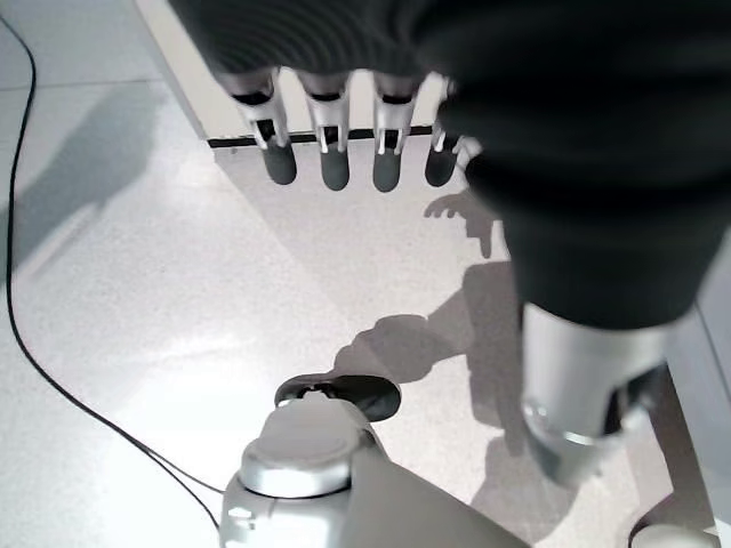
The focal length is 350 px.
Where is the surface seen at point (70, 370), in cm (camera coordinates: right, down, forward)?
(-44.3, 10.2, 53.8)

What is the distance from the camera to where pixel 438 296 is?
616 mm

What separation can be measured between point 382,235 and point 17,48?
798mm

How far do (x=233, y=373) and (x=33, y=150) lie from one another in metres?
0.55

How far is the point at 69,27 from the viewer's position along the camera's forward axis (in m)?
0.69

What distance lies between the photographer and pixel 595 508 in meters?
0.55

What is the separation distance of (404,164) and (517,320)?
0.36 meters

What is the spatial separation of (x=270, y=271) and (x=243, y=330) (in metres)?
0.11

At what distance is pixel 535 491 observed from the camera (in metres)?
0.55

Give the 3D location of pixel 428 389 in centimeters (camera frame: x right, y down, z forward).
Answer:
(11.4, 14.3, 57.9)

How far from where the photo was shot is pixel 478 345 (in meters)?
0.60

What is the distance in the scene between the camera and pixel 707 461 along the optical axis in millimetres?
459

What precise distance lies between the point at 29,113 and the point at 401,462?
0.91 m

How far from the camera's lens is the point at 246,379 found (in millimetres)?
556

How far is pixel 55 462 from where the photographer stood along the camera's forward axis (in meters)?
0.51

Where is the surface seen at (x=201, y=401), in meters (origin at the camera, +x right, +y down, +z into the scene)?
(-0.245, 0.151, 0.542)

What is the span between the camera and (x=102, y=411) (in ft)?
1.73

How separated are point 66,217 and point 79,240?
0.168 ft
